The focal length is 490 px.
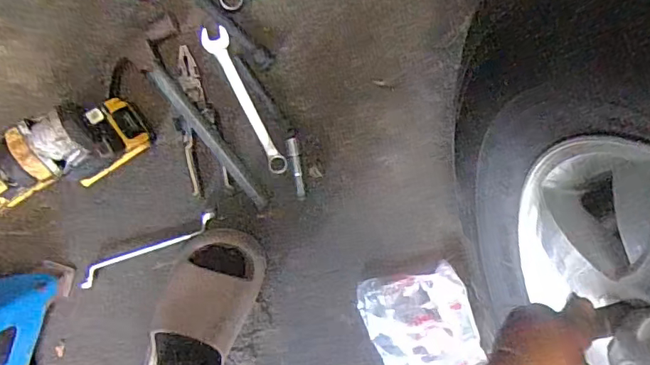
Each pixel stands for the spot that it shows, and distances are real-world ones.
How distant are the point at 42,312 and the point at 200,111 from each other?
359 mm

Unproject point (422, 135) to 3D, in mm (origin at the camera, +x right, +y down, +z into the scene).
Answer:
(141, -68, 715)

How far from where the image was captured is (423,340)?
0.73 metres

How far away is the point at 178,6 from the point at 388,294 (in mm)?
493

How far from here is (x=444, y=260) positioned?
72.6cm

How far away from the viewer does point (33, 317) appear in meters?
0.68

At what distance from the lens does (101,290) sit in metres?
0.70

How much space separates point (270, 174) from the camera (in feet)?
2.26

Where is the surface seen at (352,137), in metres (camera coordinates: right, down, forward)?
(0.039, -0.065, 0.710)

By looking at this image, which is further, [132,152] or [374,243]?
[374,243]

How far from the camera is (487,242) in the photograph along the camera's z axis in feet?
2.00

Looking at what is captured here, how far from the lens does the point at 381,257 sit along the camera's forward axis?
72.8 centimetres

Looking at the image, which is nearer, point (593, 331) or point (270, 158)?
point (593, 331)

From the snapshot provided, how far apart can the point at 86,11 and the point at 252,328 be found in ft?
1.60

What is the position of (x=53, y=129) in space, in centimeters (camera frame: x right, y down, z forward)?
(-24.4, -4.8, 44.3)

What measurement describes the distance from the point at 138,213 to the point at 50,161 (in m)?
0.25

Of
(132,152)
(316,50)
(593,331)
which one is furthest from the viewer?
(316,50)

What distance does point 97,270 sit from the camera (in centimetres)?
69.5

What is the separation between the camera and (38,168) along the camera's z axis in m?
0.44

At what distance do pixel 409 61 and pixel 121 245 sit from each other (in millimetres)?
480

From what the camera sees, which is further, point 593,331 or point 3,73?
point 3,73

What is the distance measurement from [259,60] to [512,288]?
0.45 metres

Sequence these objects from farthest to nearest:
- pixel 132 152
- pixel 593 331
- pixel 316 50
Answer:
pixel 316 50
pixel 132 152
pixel 593 331
